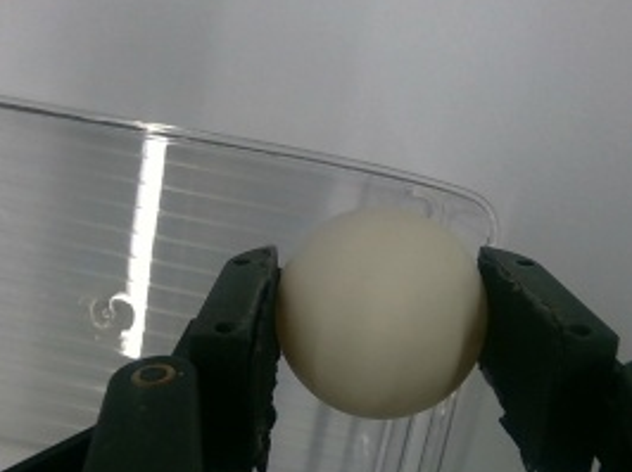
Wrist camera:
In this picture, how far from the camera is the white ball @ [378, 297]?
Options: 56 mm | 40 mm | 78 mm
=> 78 mm
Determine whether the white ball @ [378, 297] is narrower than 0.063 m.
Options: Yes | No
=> Yes
